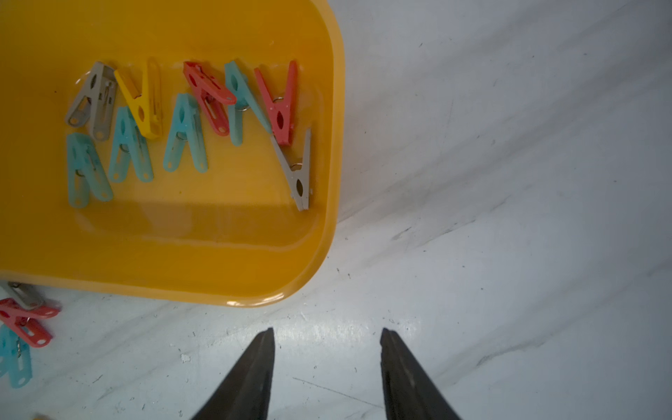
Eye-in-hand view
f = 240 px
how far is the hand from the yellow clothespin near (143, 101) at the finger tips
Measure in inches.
7.9 inches

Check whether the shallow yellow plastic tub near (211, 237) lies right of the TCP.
nope

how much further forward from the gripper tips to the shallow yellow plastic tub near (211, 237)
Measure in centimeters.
9.4 centimeters

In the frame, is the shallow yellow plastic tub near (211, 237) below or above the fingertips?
above

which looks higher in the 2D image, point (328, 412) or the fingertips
the fingertips

